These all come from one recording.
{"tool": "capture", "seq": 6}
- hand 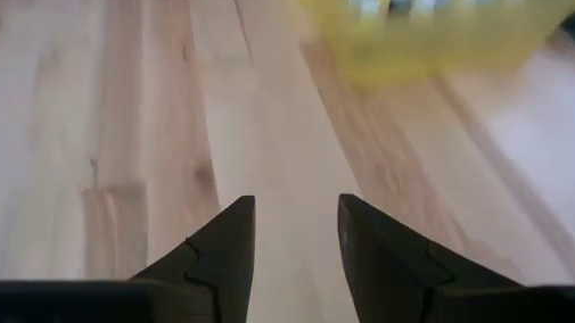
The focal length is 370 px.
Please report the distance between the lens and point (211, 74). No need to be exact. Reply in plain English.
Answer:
Looks like 11in.
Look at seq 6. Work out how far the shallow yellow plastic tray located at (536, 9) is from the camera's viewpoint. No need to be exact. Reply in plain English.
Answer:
10in, roughly.
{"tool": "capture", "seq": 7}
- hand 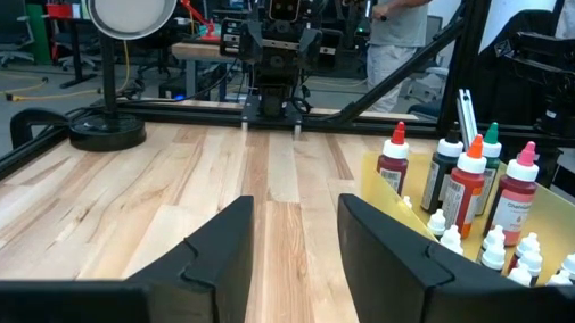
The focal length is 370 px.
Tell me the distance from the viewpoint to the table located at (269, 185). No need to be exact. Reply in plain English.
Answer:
Its depth is about 21in.
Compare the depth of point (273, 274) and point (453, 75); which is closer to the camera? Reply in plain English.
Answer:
That would be point (273, 274).
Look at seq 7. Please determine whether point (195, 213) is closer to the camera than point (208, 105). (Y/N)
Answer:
Y
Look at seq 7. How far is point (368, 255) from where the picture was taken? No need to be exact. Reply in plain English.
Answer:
Close to 3in.
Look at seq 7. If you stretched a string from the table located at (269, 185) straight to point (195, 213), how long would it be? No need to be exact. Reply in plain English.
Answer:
Roughly 5in.
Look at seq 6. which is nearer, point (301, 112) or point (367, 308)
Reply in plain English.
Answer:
Point (367, 308), by the look of it.
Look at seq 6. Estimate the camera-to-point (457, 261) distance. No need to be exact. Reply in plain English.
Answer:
Its depth is about 3in.
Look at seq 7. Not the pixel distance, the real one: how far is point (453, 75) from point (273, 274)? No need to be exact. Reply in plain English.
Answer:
About 25in apart.
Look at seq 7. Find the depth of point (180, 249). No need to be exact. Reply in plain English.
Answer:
The depth is 3in.
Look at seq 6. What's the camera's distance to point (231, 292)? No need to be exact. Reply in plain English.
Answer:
Depth: 3in.
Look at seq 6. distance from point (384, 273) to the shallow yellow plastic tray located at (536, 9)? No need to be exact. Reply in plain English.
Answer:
It's about 11in.
